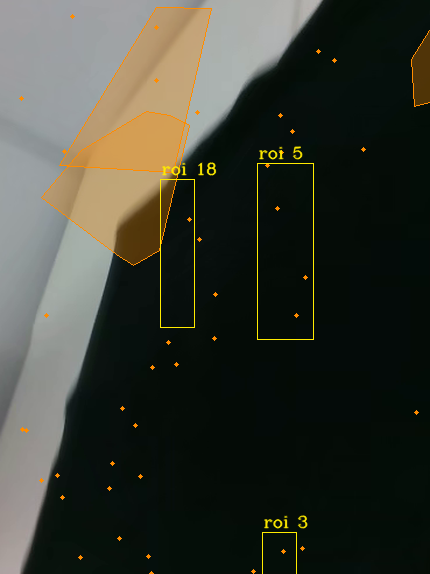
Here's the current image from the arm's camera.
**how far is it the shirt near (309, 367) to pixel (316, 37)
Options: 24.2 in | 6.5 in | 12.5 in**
12.5 in

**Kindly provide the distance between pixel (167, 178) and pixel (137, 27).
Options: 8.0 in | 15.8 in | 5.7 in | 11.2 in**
15.8 in

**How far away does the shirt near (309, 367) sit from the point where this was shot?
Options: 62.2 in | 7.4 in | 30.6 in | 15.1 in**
15.1 in

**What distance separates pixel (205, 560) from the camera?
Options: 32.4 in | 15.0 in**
15.0 in

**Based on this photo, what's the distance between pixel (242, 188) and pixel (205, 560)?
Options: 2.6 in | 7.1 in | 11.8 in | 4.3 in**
11.8 in

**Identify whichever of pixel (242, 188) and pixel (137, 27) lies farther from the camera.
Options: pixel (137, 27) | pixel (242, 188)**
pixel (137, 27)

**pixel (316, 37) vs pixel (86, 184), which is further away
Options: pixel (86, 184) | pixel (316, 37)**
pixel (86, 184)

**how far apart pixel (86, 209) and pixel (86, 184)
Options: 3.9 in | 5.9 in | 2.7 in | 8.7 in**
3.9 in

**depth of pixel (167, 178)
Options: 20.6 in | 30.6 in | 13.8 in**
30.6 in

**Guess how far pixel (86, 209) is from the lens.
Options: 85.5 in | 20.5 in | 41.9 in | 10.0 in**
41.9 in

